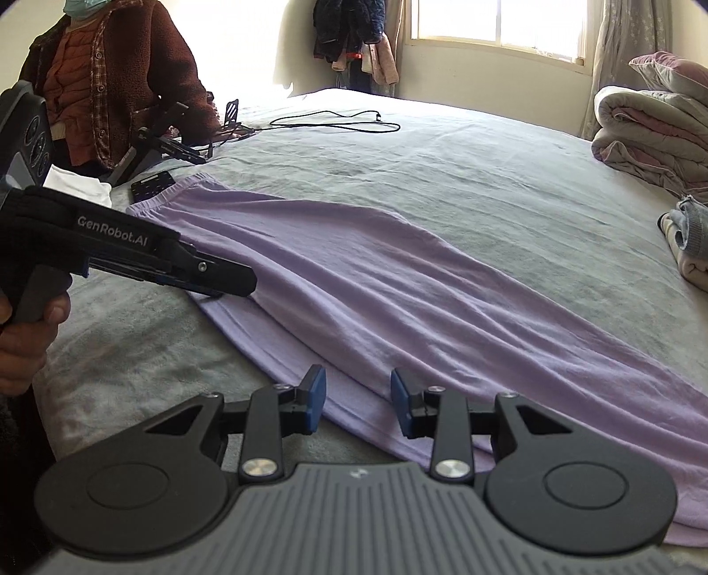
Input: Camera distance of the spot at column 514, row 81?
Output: 183.0 cm
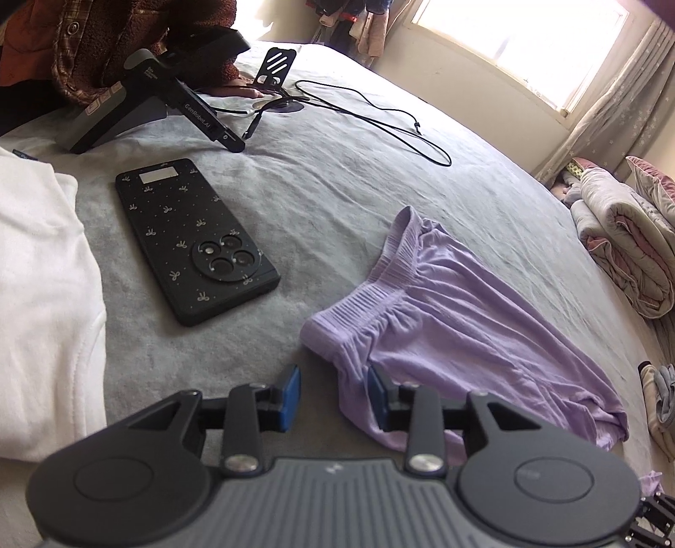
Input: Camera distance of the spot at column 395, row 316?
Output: 21.1 cm
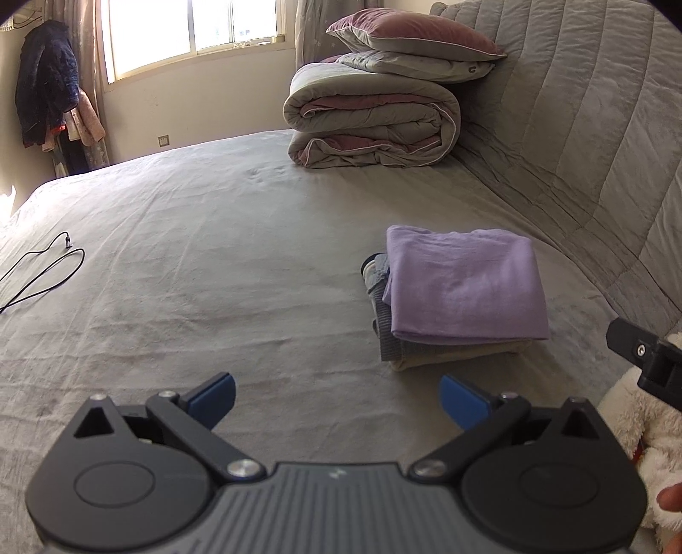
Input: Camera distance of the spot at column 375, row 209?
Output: 63.6 cm
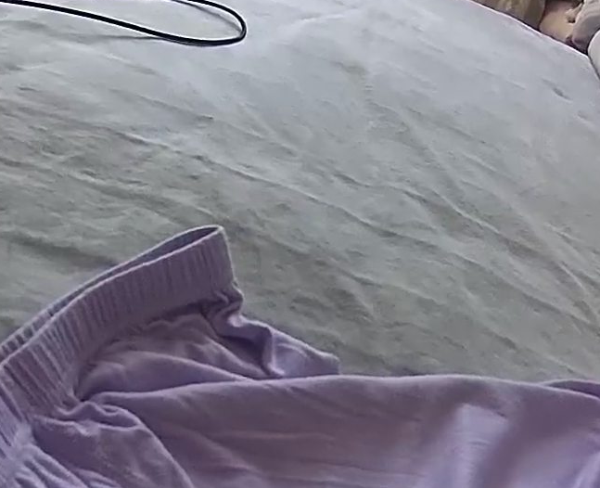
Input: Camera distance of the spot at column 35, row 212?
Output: 31.0 cm
